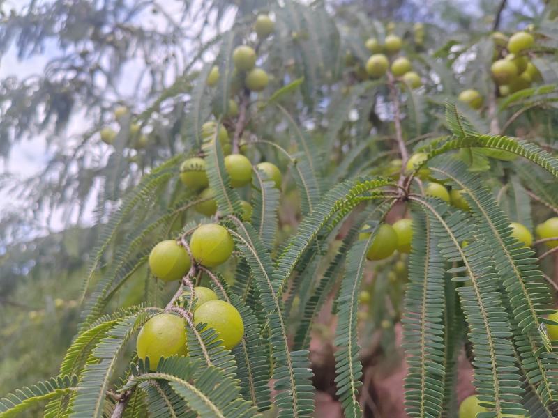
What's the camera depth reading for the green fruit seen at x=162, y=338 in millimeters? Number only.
250
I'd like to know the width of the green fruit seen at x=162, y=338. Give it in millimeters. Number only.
25
